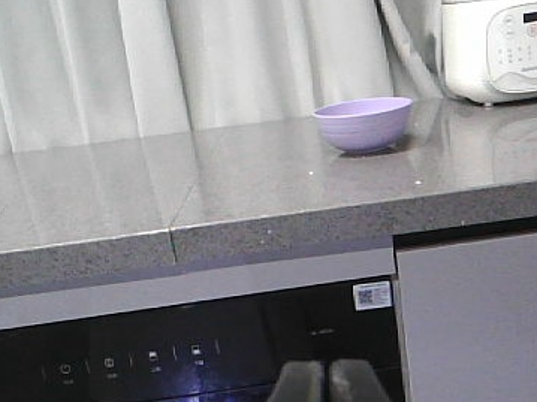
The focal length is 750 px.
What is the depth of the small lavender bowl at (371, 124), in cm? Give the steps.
Actual span ≈ 11.2 cm
Endpoints: (322, 133), (407, 118)
Apparent span = sqrt((407 - 322)^2 + (133 - 118)^2) = 86 px
Distance from the camera = focal length * actual span / apparent span = 750 * 11.2 / 86 = 97.7 cm
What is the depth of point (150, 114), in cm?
136.7
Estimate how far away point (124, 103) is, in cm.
137.3
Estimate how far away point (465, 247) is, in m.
0.799
